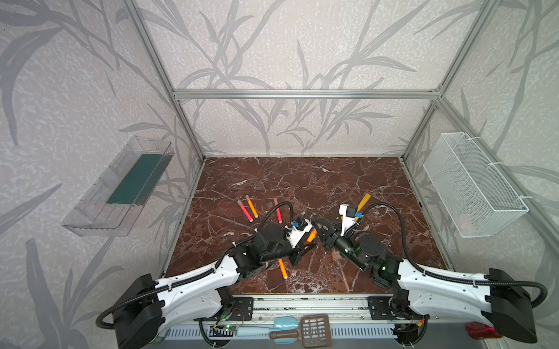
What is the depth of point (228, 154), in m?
1.272
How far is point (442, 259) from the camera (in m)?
0.872
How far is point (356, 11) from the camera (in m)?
0.755
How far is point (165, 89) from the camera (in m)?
0.921
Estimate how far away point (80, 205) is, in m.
0.567
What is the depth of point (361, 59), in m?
0.880
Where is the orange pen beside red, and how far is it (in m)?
(247, 197), 1.050 m
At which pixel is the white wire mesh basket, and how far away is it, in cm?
(481, 199), 63.4 cm
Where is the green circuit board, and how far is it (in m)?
(216, 330), 0.733 m
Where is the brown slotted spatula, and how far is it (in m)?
(314, 331), 0.715 m
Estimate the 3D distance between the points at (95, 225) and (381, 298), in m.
0.950
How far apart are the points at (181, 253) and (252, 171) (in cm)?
50.7
